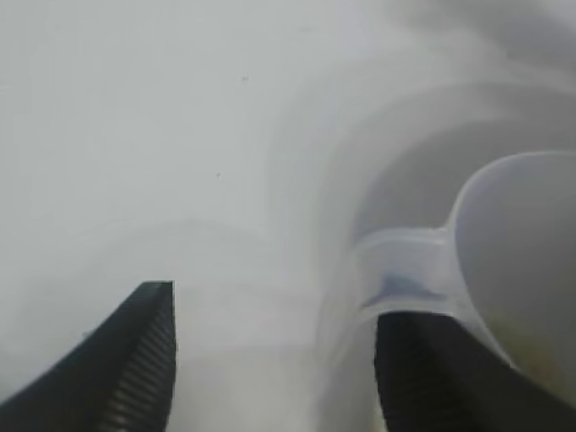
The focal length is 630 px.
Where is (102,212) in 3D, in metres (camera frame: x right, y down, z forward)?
(-0.057, -0.001, 0.196)

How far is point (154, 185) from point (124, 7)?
12.1cm

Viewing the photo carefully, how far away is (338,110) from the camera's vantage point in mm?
262

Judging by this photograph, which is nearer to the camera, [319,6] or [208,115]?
[208,115]

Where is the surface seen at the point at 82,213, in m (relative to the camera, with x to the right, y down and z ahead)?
(-0.063, -0.001, 0.194)

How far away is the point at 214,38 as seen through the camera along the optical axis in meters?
0.282

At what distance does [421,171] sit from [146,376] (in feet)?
0.545

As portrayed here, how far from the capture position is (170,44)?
27.2cm

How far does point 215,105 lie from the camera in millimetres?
246

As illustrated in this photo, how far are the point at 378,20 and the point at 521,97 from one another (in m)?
0.080

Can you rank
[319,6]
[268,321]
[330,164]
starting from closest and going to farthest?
[268,321]
[330,164]
[319,6]

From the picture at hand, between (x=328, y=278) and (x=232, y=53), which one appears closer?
(x=328, y=278)

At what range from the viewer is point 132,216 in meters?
0.198

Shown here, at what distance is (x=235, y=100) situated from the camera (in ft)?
0.824

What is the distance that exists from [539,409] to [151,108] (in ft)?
0.620

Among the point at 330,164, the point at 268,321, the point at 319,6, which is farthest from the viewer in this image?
the point at 319,6

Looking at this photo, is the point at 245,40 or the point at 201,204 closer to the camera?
the point at 201,204

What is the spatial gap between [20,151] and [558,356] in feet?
0.591

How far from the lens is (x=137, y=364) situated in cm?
9.6

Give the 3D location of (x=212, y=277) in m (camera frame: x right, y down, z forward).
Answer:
(-0.022, 0.018, 0.188)

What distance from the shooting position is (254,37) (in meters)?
0.287

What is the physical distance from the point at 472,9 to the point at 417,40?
2.31 inches

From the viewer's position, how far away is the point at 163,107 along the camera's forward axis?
239 mm
